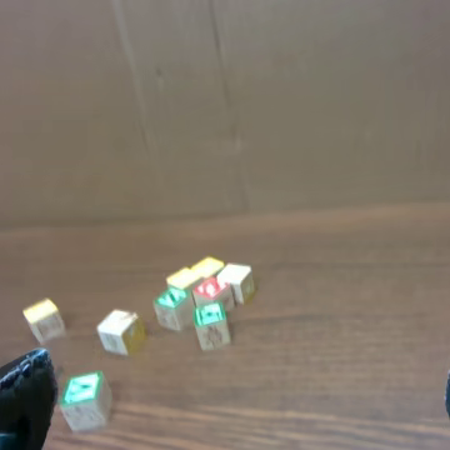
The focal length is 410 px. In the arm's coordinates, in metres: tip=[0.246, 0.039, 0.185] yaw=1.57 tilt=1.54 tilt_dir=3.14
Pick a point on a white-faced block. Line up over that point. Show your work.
White-faced block: at (86, 400)
Going straight down, the gripper lands: below the image
Offset right in the image ~ -0.160 m
Offset up in the image ~ 0.157 m
Image right, in the arm's axes = (cos(yaw), sin(yaw)) = (cos(1.57), sin(1.57)) = (0.001, 1.000)
Image up, in the arm's axes = (-sin(yaw), cos(yaw)) = (-1.000, 0.001)
Move = offset right * image right + offset up * image up = -0.160 * (0.001, 1.000) + 0.157 * (-1.000, 0.001) = (-0.157, -0.160) m
Goal = tip + move = (0.246, 0.039) + (-0.157, -0.160) = (0.089, -0.121) m
Distance to move = sqrt((-0.157)**2 + (-0.160)**2) = 0.224 m
Lined up to begin with (within 0.02 m)? 0.224 >= 0.02, so no
